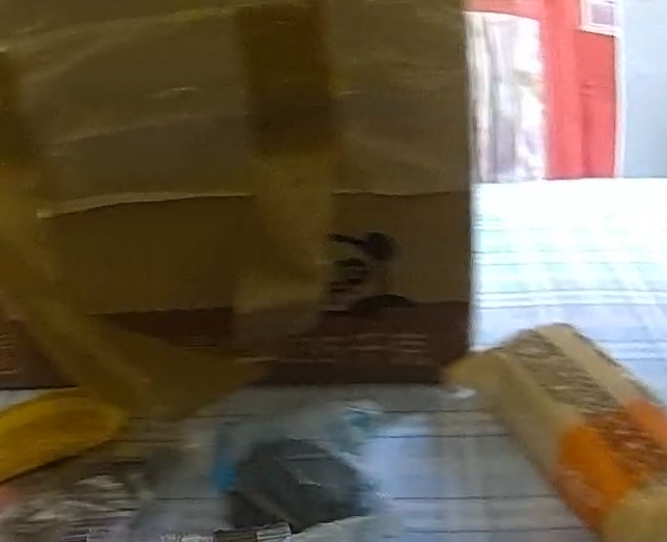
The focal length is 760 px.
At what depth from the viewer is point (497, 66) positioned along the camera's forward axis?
72.1cm

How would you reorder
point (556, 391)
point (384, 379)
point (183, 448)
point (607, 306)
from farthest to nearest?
point (607, 306)
point (384, 379)
point (183, 448)
point (556, 391)

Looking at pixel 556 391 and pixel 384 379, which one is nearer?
pixel 556 391

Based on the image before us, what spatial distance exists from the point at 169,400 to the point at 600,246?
276mm

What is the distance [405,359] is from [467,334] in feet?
0.086

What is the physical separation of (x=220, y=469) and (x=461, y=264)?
114 mm

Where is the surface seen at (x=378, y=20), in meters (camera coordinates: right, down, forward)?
(0.017, -0.083, 0.248)

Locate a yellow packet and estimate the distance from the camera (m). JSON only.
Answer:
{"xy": [35, 430], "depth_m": 0.281}

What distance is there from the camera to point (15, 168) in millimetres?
273

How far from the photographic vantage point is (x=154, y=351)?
26.3 centimetres

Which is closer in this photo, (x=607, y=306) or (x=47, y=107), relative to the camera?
(x=47, y=107)

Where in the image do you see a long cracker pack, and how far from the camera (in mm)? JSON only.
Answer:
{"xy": [613, 451], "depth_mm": 220}

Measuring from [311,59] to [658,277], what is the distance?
0.766 feet

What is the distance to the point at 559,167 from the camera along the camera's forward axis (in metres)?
0.776

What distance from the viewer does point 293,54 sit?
25.4 cm

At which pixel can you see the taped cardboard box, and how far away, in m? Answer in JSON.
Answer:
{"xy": [140, 146], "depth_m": 0.270}

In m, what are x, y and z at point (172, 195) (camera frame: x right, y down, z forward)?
(-0.057, -0.028, 0.276)

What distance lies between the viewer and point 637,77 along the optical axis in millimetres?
1603

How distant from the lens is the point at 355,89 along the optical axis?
0.846ft

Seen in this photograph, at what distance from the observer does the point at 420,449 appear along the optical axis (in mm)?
272
